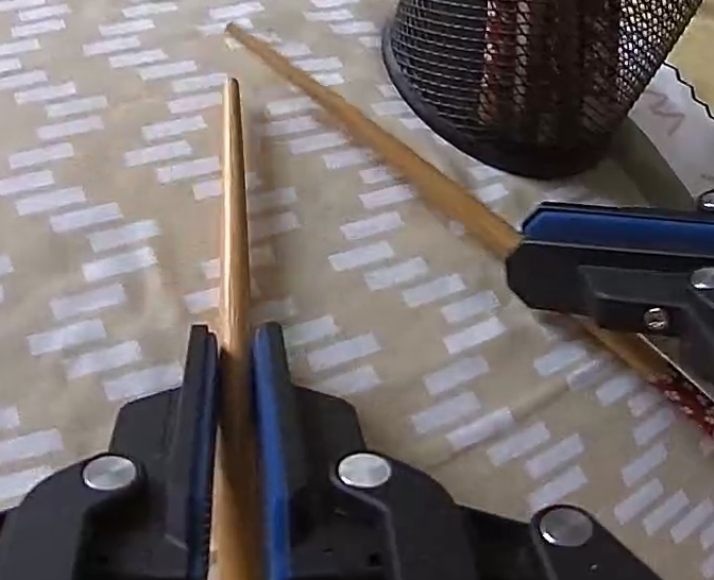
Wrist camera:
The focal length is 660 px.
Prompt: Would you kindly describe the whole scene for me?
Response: Two black grippers with blue pads are each holding a slender wooden stick over a beige cloth patterned with small white rectangles. One gripper reaches in from the bottom and the other from the right. A black mesh container stands near the top right with some reddish patterned items visible through its mesh.

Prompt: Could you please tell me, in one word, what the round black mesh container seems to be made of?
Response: Metal

Prompt: For this photo, is the spot at (12, 393) or the spot at (243, 186) closer to the camera?
Response: the spot at (12, 393)

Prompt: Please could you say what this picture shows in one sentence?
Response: The picture shows two robotic-looking grippers holding tapered wooden sticks above a patterned cloth, with a black mesh holder nearby.

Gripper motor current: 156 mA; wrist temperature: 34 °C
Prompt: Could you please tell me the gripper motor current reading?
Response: The gripper motor current is 156 mA.

